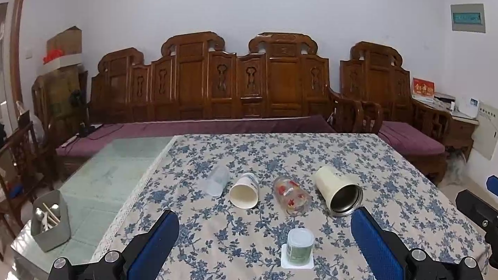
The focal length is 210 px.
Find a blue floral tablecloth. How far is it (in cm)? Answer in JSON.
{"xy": [336, 154], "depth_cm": 79.9}
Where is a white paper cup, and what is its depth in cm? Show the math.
Pixel: (245, 190)
Endpoints: (229, 191), (258, 191)
Size in pixels = 258 - 229 = 29 px
Real size ≈ 7.1 cm
Depth = focal length * real size / size in pixels = 210 * 7.1 / 29 = 51.4 cm
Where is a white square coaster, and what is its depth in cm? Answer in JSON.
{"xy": [297, 266], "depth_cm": 36.3}
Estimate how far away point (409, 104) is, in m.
1.56
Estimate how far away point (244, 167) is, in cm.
70.3
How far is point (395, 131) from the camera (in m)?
1.32
